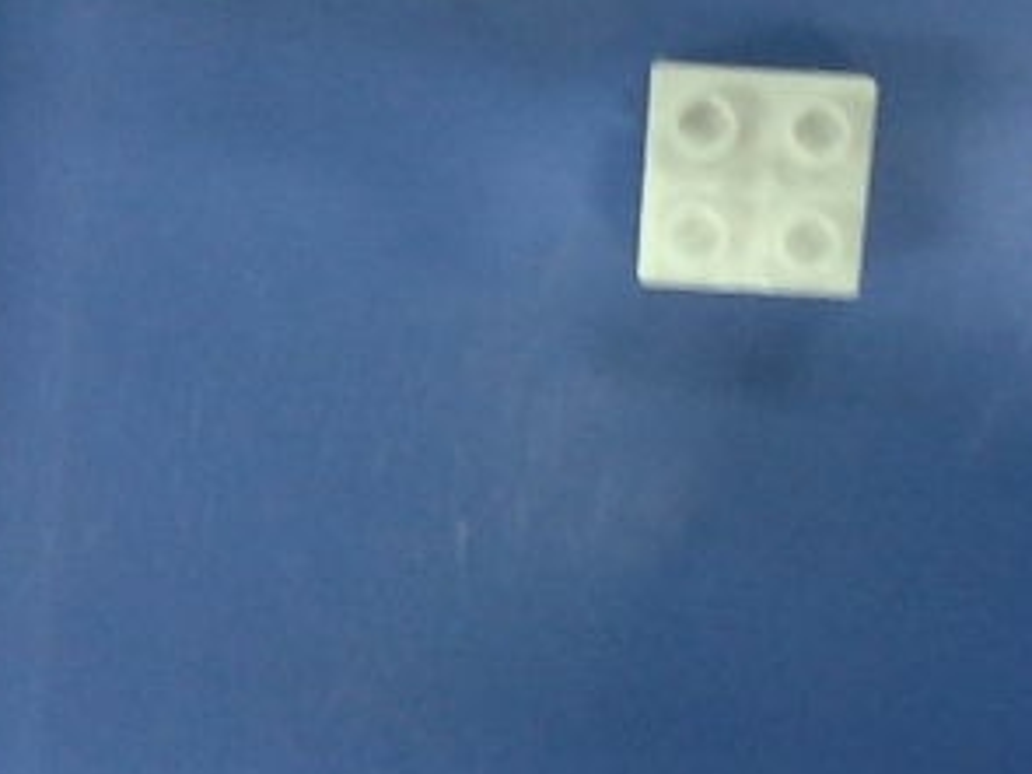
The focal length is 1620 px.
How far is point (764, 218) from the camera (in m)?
0.255
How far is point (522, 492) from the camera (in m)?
0.284
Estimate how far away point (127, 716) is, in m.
0.289
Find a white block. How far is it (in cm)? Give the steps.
Position in the image: (760, 155)
Endpoints: (748, 294), (765, 70)
Size in the image = √((765 - 748)² + (294 - 70)²) = 225 px
Physical size ≈ 3.6 cm
Depth = focal length × physical size / size in the image = 1620 × 3.6 / 225 = 25.9 cm
